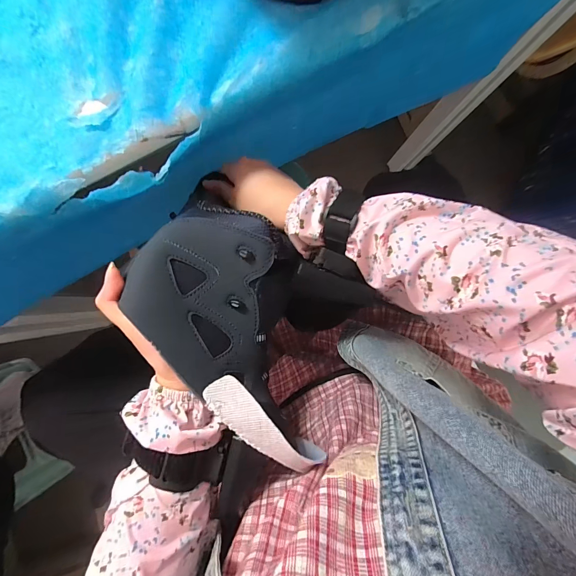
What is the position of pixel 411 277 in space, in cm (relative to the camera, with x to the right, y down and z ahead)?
(9.2, -0.8, 23.8)

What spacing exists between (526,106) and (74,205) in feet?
3.979

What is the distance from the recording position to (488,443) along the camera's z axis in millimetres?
152

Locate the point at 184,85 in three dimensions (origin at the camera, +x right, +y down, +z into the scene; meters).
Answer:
(-0.080, -0.155, 0.247)

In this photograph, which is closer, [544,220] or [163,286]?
[163,286]

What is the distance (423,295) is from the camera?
0.796 feet

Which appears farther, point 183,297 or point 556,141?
point 556,141

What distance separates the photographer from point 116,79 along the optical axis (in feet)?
0.815

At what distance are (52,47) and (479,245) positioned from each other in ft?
1.144

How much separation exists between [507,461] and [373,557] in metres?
0.080

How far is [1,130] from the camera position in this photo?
0.245 m

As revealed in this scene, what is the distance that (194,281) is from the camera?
0.837ft

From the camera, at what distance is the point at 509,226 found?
0.705ft

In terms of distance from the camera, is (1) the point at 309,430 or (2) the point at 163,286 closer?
(2) the point at 163,286

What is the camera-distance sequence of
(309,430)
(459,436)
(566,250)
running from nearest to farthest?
(459,436) → (566,250) → (309,430)

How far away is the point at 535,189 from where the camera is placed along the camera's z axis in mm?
903

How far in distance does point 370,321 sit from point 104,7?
41.8 centimetres

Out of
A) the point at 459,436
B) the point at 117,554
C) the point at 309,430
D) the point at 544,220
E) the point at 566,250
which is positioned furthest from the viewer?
the point at 544,220

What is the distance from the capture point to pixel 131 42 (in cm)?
25.0

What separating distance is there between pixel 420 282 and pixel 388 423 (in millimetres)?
111

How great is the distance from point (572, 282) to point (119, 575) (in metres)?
0.342

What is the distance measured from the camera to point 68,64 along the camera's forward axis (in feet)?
0.811

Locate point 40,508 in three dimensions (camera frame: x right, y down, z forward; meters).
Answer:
(-0.608, 0.541, 0.788)
